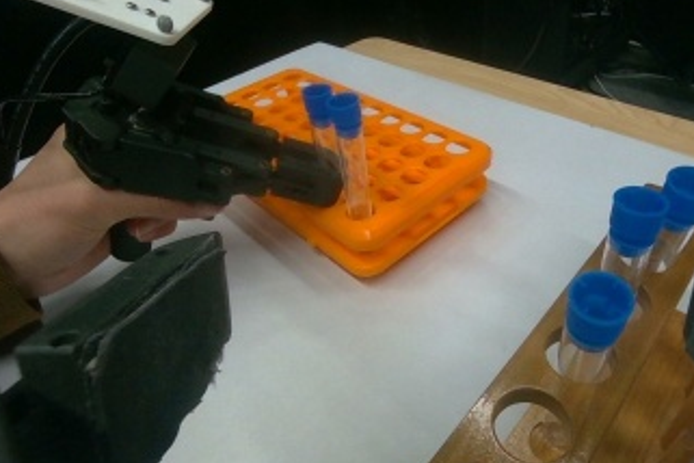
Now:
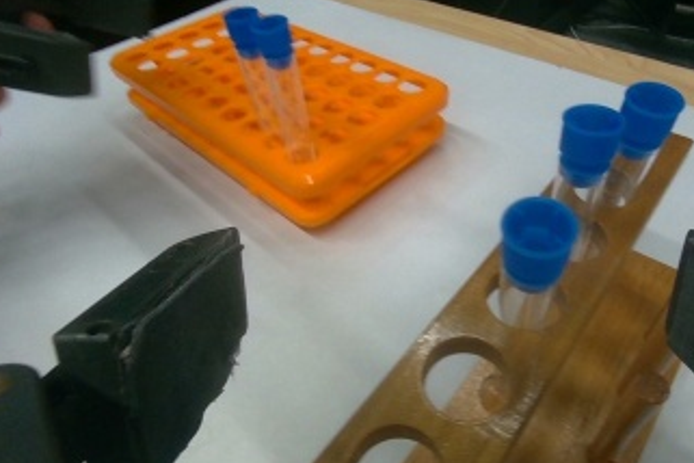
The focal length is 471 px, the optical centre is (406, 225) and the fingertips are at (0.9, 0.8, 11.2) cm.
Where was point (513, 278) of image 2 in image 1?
[577, 340]
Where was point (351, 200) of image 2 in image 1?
[402, 252]
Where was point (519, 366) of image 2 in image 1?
[579, 416]
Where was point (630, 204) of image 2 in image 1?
[671, 269]
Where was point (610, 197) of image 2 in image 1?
[652, 261]
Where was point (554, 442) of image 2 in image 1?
out of view
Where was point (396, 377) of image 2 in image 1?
[471, 421]
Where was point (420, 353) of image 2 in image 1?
[490, 402]
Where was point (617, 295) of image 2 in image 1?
[658, 351]
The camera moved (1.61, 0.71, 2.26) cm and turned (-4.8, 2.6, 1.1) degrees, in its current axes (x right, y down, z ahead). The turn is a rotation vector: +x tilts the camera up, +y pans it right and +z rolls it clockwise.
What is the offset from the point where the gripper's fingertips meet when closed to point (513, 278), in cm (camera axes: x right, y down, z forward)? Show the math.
In image 1: (577, 340)
Lens distortion: small
Without the rotation = (577, 340) rotated by (4.8, -2.6, -1.1) degrees = (552, 295)
Parallax in x = 552 − 513 = 39 px
Pixels from centre = 552 − 406 = 146 px
Depth = (focal length × move right − pixels from centre × move ahead) ÷ parallax = (471 × 1.61 − 146 × 2.26) ÷ 39 = (758.31 − 329.96) ÷ 39 = 428.35 ÷ 39 = 11.0 cm
Right of the camera = (x − centre x) × depth ÷ focal length = (513 − 406) × 11.0 ÷ 471 = 2.5 cm
Down from the camera = (y − centre y) × depth ÷ focal length = (278 − 225) × 11.0 ÷ 471 = 1.2 cm
Offset = (right, down, depth) − fingertips = (2.5, 1.2, 11.0) − (0.9, 0.8, 11.2) = (1.6, 0.4, -0.2) cm
Is that point where the fingertips would close? yes
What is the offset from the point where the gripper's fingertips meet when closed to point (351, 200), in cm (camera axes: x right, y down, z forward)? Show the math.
In image 1: (402, 252)
Lens distortion: small
Without the rotation = (402, 252) rotated by (4.8, -2.6, -1.1) degrees = (381, 213)
Parallax in x = 381 − 351 = 30 px
Pixels from centre = 381 − 406 = -25 px
Depth = (focal length × move right − pixels from centre × move ahead) ÷ parallax = (471 × 1.61 − (-25) × 2.26) ÷ 30 = (758.31 − (-56.5)) ÷ 30 = 814.81 ÷ 30 = 27.2 cm
Right of the camera = (x − centre x) × depth ÷ focal length = (351 − 406) × 27.2 ÷ 471 = -3.2 cm
Down from the camera = (y − centre y) × depth ÷ focal length = (200 − 225) × 27.2 ÷ 471 = -1.4 cm
Offset = (right, down, depth) − fingertips = (-3.2, -1.4, 27.2) − (0.9, 0.8, 11.2) = (-4.1, -2.2, 16.0) cm
Is that point where the fingertips would close? no
